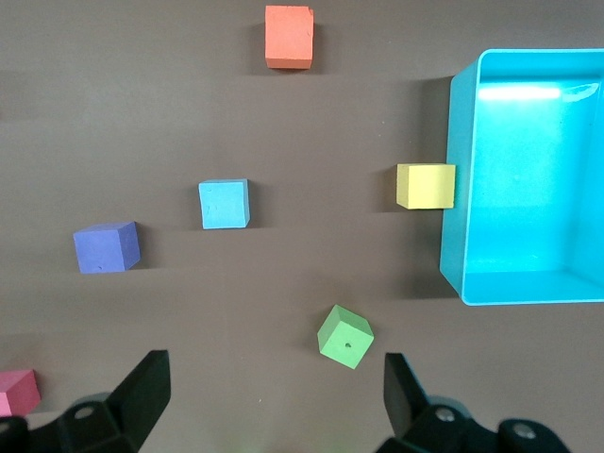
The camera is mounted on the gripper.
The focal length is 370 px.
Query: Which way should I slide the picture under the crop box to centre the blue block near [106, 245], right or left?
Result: Right
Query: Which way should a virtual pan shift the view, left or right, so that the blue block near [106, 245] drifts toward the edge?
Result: Right
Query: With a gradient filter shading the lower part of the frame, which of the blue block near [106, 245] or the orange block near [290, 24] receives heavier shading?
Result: The blue block
